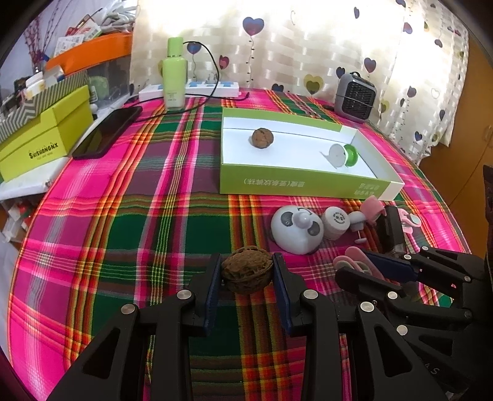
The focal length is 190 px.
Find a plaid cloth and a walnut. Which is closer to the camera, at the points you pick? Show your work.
Plaid cloth: pixel (125, 224), depth ≈ 14.6 cm
Walnut: pixel (247, 270), depth ≈ 10.3 cm
Depths: 10.3 < 14.6
Closer to the camera: walnut
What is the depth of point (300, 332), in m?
0.065
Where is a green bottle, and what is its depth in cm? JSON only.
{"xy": [173, 64], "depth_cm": 24.8}
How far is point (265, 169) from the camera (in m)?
0.161
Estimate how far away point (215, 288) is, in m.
0.089
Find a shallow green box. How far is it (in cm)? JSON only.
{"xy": [290, 149], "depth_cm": 25.2}
